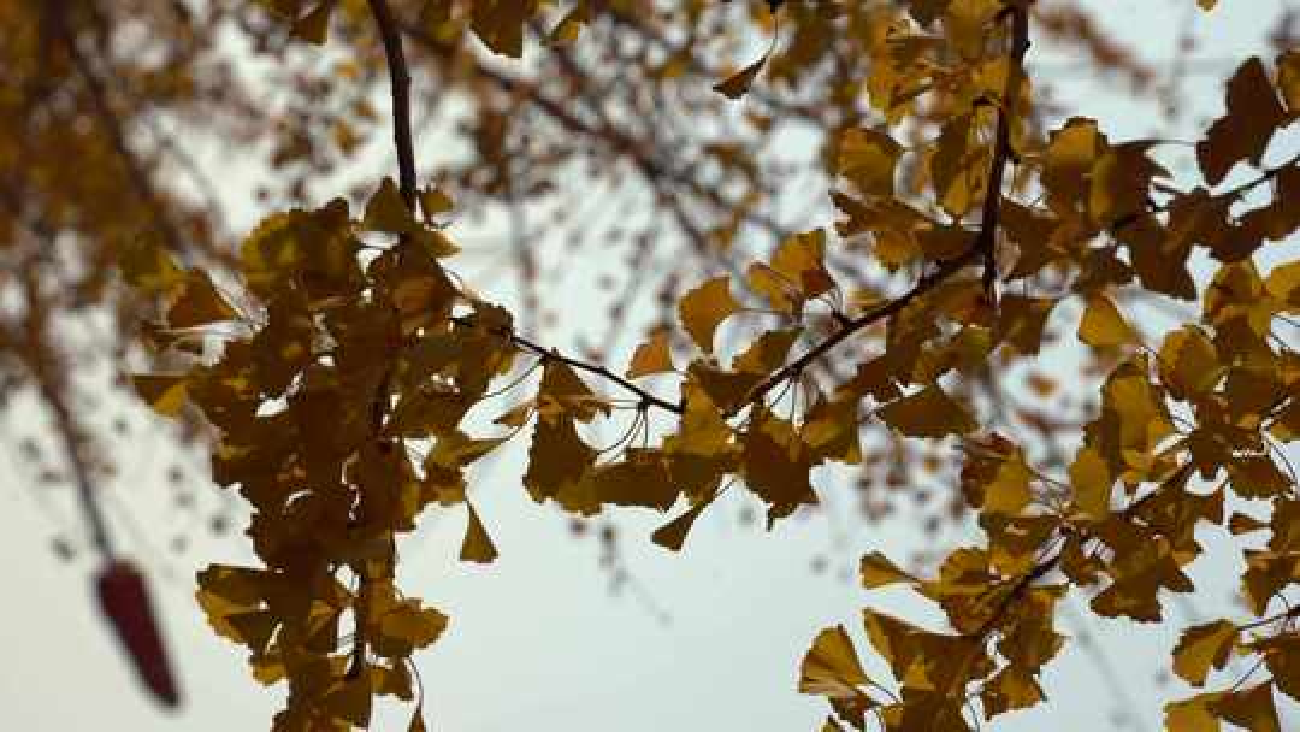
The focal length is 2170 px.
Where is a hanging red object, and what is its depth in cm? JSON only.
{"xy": [138, 627], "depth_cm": 288.1}
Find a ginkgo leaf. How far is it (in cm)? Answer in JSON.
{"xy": [1241, 124], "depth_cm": 105.6}
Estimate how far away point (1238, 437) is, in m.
1.13
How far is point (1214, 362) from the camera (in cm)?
114.2
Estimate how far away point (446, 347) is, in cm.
111.1
